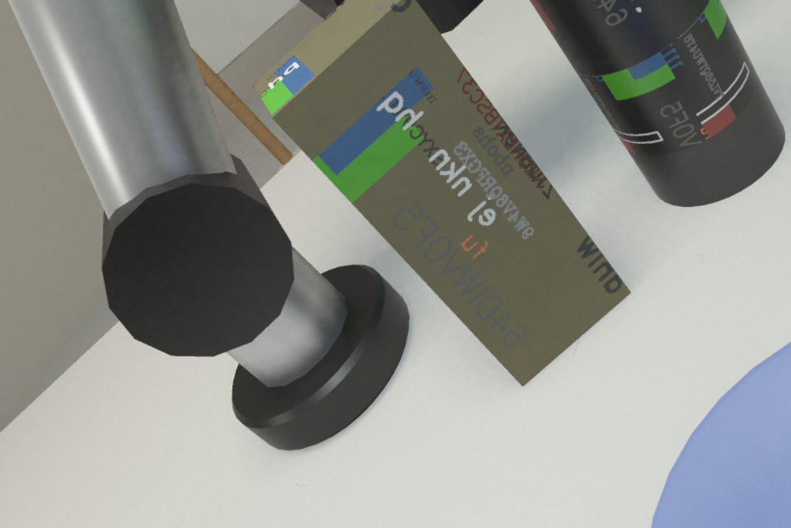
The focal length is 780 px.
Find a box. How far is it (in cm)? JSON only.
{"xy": [442, 179], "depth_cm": 35.7}
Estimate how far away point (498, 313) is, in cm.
39.5
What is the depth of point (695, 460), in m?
0.300
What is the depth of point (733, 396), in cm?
30.6
